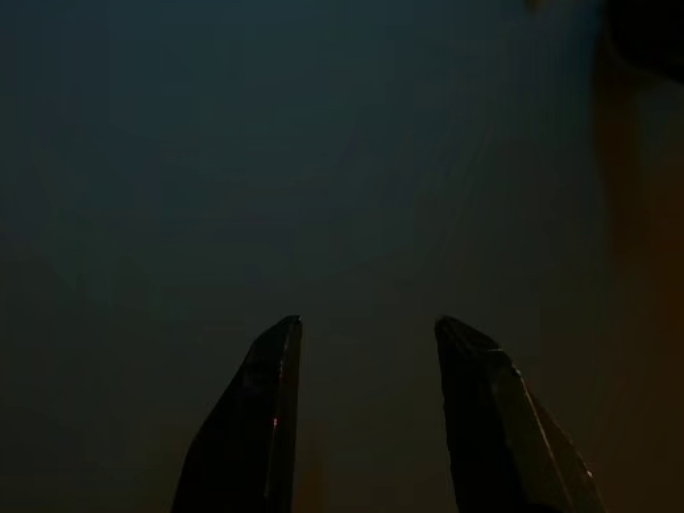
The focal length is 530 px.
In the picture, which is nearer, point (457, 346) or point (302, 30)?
point (457, 346)

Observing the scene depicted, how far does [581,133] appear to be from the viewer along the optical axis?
218mm

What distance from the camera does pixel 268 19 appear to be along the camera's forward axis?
17.1 centimetres

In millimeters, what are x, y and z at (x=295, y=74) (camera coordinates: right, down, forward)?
(-16, -61, 178)

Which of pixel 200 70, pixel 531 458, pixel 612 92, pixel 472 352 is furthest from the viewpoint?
pixel 612 92

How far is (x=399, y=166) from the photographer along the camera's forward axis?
197 mm

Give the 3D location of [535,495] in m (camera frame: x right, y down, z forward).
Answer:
(0.024, 0.030, 0.065)

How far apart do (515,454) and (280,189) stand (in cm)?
13.2

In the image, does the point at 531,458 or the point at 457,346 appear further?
the point at 457,346

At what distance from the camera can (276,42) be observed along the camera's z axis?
17.3cm

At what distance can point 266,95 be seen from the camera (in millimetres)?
176

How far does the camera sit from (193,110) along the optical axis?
170 mm

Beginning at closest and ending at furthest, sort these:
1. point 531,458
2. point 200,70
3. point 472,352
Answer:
point 531,458, point 472,352, point 200,70

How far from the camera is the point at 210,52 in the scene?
6.60 inches

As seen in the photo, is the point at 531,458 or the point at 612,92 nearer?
the point at 531,458

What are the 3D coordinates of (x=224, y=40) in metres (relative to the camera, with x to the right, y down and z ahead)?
(-0.038, -0.069, 0.168)

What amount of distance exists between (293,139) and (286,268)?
0.045 m

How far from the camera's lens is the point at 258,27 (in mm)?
171

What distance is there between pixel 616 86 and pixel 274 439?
0.212m

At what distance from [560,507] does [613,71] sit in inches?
8.06

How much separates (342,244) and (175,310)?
6.3cm

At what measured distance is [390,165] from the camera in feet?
0.641

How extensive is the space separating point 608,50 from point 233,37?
0.490 feet
